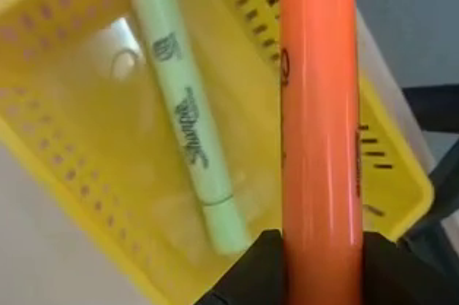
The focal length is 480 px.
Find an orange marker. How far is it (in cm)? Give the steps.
Location: (322, 205)
Endpoints: (283, 156), (357, 155)
Span in the image = √((357 − 283)² + (156 − 155)²) = 74 px
Physical span ≈ 1.5 cm
Depth = focal length × physical span / span in the image = 480 × 1.5 / 74 = 9.7 cm
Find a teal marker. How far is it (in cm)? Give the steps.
Location: (152, 0)
Endpoints: (174, 126), (211, 114)
Span in the image = √((211 − 174)² + (126 − 114)²) = 39 px
Physical span ≈ 1.7 cm
Depth = focal length × physical span / span in the image = 480 × 1.7 / 39 = 20.9 cm
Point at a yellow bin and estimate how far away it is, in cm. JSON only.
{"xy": [38, 59], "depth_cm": 18.4}
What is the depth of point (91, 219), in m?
0.156
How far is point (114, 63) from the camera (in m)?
0.202
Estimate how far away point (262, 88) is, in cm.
22.3
